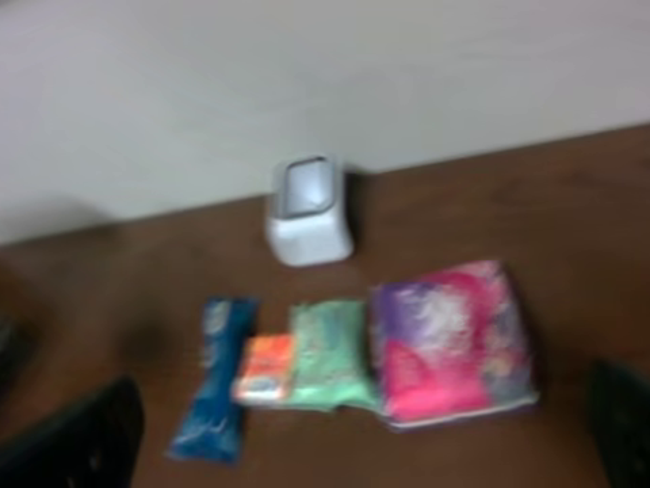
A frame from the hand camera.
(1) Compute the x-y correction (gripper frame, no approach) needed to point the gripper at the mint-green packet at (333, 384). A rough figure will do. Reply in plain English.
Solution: Shift 2 centimeters to the left and 21 centimeters down.
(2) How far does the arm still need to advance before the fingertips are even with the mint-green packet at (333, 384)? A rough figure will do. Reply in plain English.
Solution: Around 23 centimeters forward.
